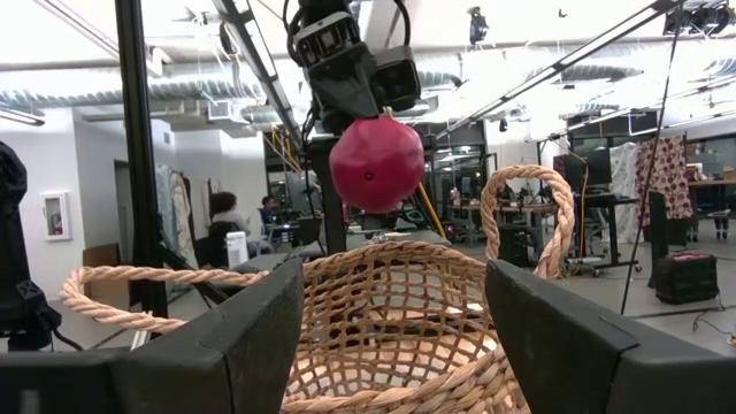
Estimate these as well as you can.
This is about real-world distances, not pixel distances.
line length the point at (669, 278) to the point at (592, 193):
51.1in
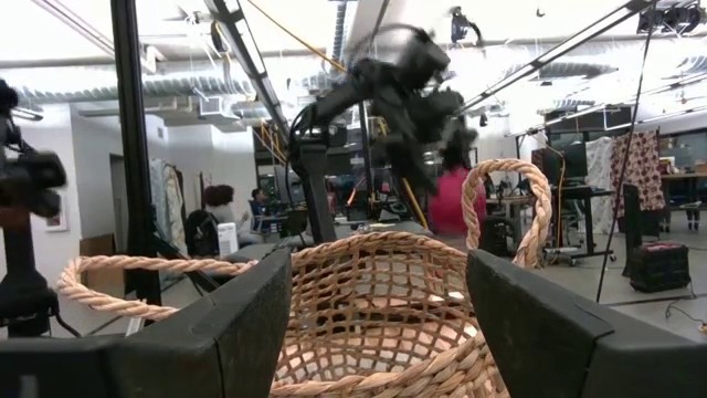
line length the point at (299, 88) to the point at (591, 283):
161.0in
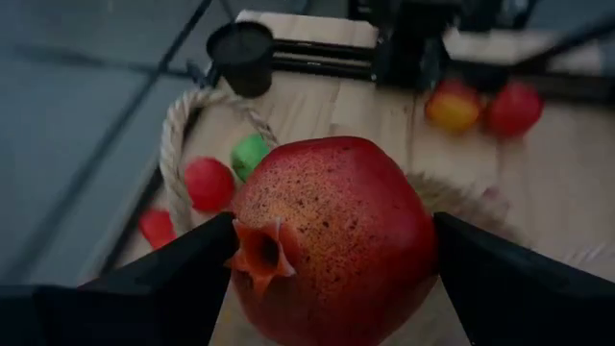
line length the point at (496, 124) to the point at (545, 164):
4.0in
